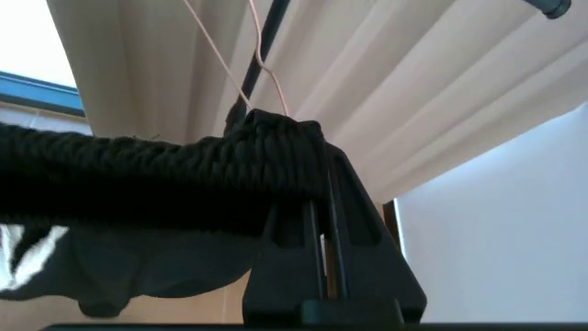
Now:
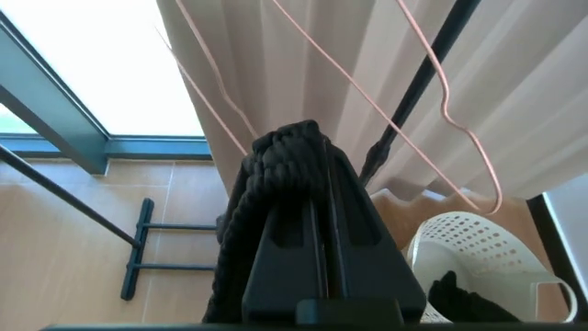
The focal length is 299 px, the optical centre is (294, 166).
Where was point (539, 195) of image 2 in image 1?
[391, 200]
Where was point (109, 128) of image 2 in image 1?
out of view
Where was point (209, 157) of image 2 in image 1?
[82, 113]
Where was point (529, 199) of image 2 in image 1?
[385, 204]
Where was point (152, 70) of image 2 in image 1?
out of view
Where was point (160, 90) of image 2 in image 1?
[27, 19]
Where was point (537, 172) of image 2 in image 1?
[390, 179]
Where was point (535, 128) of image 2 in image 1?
[387, 137]
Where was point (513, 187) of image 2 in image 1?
[373, 190]
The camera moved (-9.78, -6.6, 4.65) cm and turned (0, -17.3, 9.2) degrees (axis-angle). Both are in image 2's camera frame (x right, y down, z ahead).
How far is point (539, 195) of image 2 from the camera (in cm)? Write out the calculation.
Same point in image 1: (391, 200)
Lens distortion: small
Without the rotation = (391, 200) rotated by (0, 17.3, -9.2) degrees = (510, 179)
Shift in x = 510 - 539 = -29 px
Pixels from centre = 510 - 294 = 216 px
Depth = (focal length * move right - pixels from centre * move ahead) / shift = (299 * (-9.78) - 216 * 4.65) / (-29) = (-2924.22 - 1004.4) / (-29) = -3928.62 / (-29) = 135.5 cm
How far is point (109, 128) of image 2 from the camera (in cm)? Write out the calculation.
Same point in image 1: out of view, so can't triangulate
Depth by eye ≈ 136.0 cm
